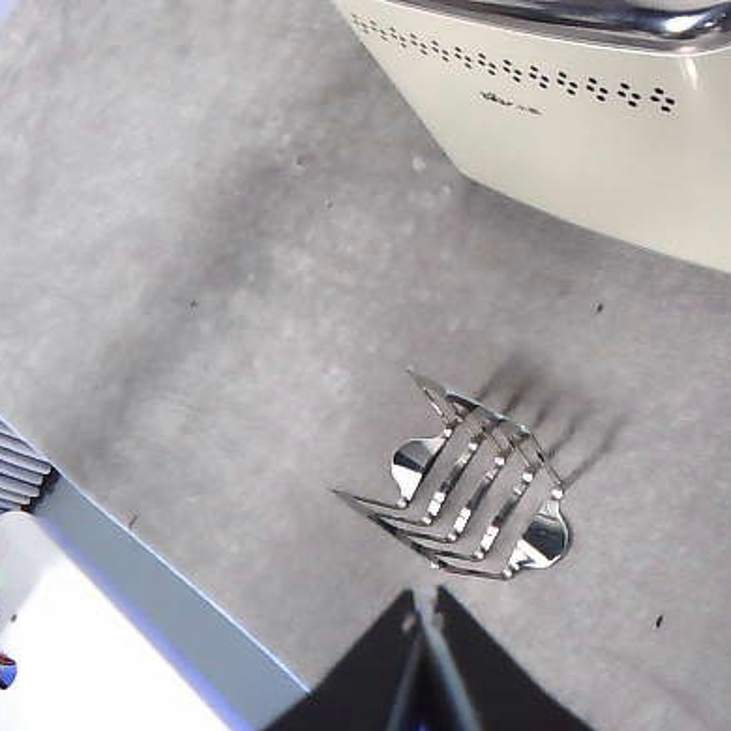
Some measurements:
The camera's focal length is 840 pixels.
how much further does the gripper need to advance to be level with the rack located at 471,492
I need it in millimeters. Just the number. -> 305
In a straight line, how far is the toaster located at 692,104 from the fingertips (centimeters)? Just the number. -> 23.5
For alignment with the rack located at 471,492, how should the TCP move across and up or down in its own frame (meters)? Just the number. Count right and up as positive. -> 0.024, -0.113
